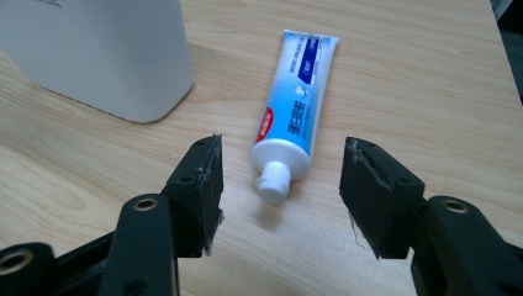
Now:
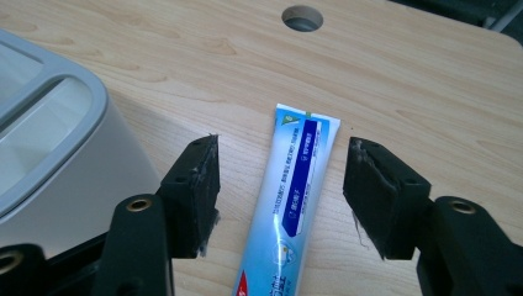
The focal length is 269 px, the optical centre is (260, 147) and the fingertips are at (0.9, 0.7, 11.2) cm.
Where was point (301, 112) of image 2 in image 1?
[304, 34]
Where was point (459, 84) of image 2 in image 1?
[438, 19]
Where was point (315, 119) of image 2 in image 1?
[316, 37]
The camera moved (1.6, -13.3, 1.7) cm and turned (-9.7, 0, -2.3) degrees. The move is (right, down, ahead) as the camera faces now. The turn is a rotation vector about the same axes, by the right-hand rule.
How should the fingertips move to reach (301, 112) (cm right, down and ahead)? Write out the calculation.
Same point in image 1: (304, 34)
Lens distortion: small
Corrected for the turn = (304, 34) rotated by (9.7, 0, 2.3) degrees = (314, -22)
Disparity in y = -22 - 112 = -134 px
Pixels from centre = -22 - 147 = -169 px
Depth = (focal length * move down - pixels from centre * move ahead) / disparity = (269 * (-13.3) - (-169) * 1.7) / (-134) = (-3577.7 - (-287.3)) / (-134) = -3290.4 / (-134) = 24.6 cm
Right of the camera = (x - centre x) * depth / focal length = (301 - 260) * 24.6 / 269 = 3.7 cm
Down from the camera = (y - centre y) * depth / focal length = (112 - 147) * 24.6 / 269 = -3.2 cm
From the fingertips = (right, down, depth) - fingertips = (3.7, -3.2, 24.6) - (0.9, 0.7, 11.2) = (2.8, -3.9, 13.4) cm
Would closing now pinch that exact spot? no
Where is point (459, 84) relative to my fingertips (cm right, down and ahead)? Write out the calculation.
Same point in image 1: (438, 19)
Lens distortion: small
Corrected for the turn = (438, 19) rotated by (9.7, 0, 2.3) degrees = (463, -34)
Disparity in y = -34 - 84 = -118 px
Pixels from centre = -34 - 147 = -181 px
Depth = (focal length * move down - pixels from centre * move ahead) / disparity = (269 * (-13.3) - (-181) * 1.7) / (-118) = (-3577.7 - (-307.7)) / (-118) = -3270 / (-118) = 27.7 cm
Right of the camera ~ 20.7 cm
Down from the camera ~ -6.6 cm
From the fingertips = (right, down, depth) - fingertips = (20.7, -6.6, 27.7) - (0.9, 0.7, 11.2) = (19.8, -7.3, 16.5) cm
Would closing now pinch that exact spot? no
